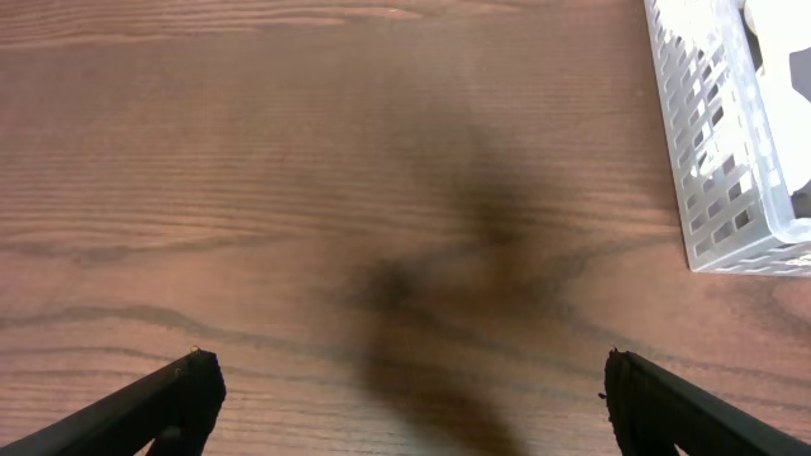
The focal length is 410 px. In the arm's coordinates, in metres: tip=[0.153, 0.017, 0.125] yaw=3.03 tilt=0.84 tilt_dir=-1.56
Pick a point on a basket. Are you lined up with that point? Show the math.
Basket: at (748, 238)
Spot straight below the gripper: (439, 385)
Gap right in the image ≈ 0.134 m
Gap up in the image ≈ 0.056 m
Image right, in the arm's axes = (cos(yaw), sin(yaw)) = (cos(3.03), sin(3.03)) = (-0.994, 0.111)
Image up, in the arm's axes = (-sin(yaw), cos(yaw)) = (-0.111, -0.994)
Move = gap right × image right + gap up × image up = 0.134 × (-0.994, 0.111) + 0.056 × (-0.111, -0.994) = (-0.139, -0.041) m
Target = tip + move = (0.153, 0.017) + (-0.139, -0.041) = (0.014, -0.024) m
Length of the move = √((-0.139)² + (-0.041)²) = 0.145 m
Lined up (within 0.02 m)? 0.145 ≥ 0.02, so no
